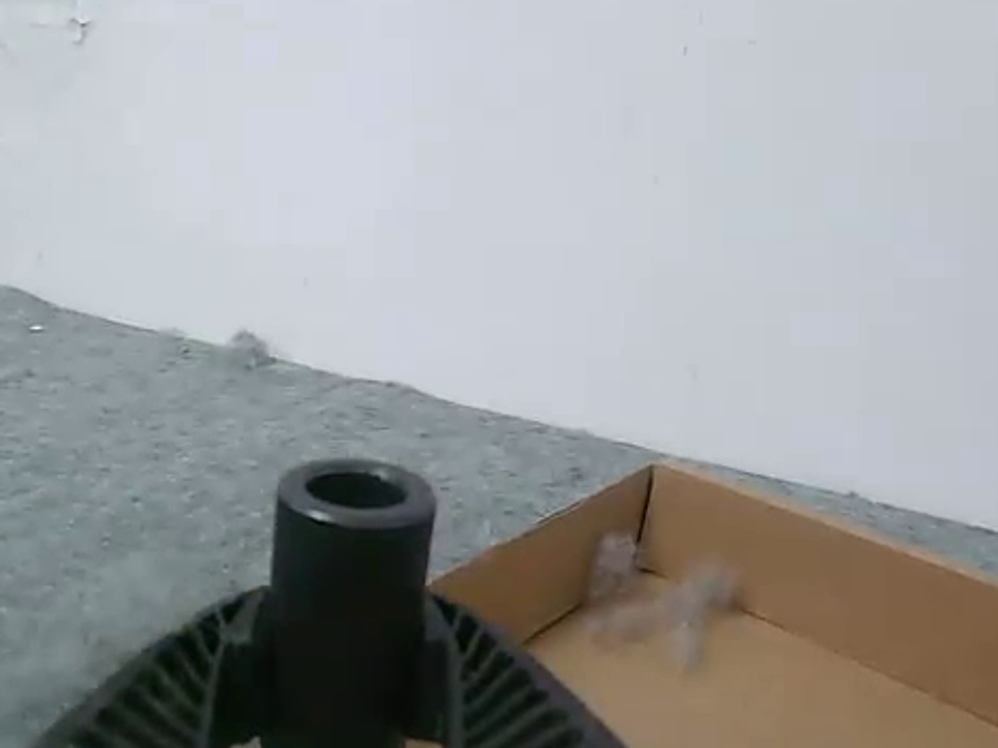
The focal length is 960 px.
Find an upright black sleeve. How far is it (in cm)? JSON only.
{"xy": [353, 610], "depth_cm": 11.2}
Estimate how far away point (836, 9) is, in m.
0.407
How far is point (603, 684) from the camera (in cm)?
28.9
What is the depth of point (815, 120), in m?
0.425
